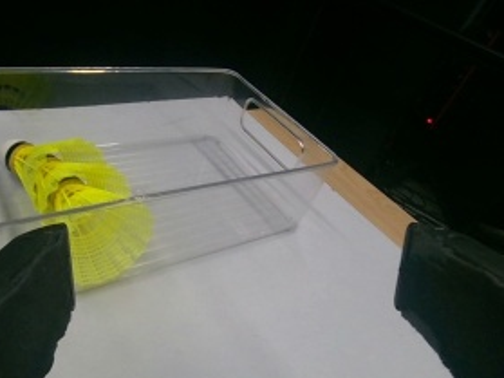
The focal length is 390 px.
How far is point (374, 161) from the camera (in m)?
1.535
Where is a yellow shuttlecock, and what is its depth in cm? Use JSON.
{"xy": [65, 185], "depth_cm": 25.1}
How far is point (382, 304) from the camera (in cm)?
31.4
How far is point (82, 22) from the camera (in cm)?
74.6
